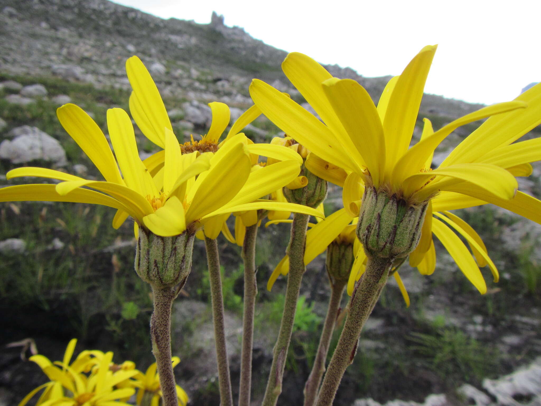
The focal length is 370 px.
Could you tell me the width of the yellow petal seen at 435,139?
approximately 8 mm
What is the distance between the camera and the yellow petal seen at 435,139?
approximately 72 mm
